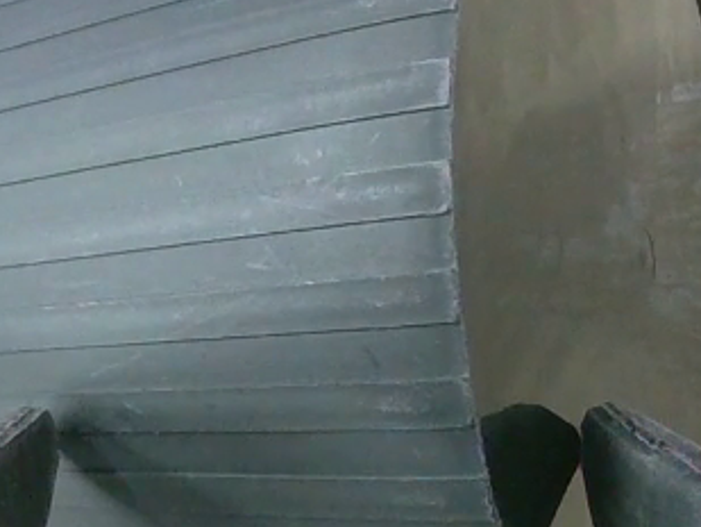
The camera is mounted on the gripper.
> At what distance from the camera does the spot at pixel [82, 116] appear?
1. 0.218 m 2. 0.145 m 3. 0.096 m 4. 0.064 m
2. 0.145 m
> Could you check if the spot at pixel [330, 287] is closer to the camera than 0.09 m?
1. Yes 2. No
2. No
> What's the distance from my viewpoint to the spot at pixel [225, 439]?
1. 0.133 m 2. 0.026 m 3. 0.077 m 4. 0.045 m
1. 0.133 m
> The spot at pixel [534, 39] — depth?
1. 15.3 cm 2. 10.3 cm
1. 15.3 cm
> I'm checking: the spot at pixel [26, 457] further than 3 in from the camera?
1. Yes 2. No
1. Yes
